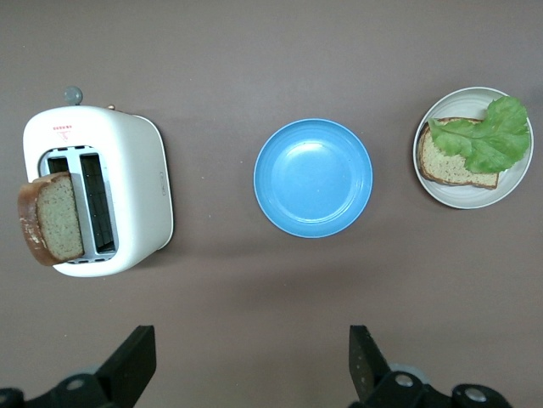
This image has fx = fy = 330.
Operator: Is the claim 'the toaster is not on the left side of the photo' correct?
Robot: No.
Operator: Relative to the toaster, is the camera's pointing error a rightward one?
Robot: Yes.
